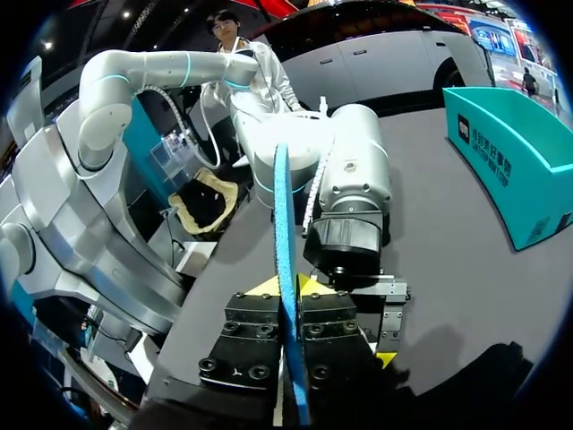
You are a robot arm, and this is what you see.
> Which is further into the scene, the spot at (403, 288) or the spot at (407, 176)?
spot at (407, 176)
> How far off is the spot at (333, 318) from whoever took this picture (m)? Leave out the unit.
0.07
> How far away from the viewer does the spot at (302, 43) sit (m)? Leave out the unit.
1.69
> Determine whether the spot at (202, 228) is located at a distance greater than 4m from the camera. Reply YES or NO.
NO
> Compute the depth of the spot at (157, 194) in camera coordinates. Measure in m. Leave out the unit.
1.72
